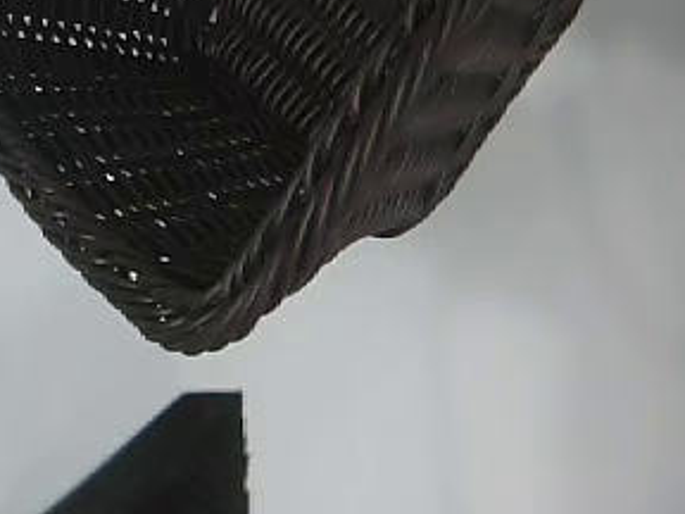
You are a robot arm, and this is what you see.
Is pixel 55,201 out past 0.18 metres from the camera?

Yes

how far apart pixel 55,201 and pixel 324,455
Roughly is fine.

Roughly 0.12 metres

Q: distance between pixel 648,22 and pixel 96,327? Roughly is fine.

Roughly 0.25 metres

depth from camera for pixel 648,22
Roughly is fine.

Roughly 0.36 metres

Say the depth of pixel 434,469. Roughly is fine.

Roughly 0.38 metres

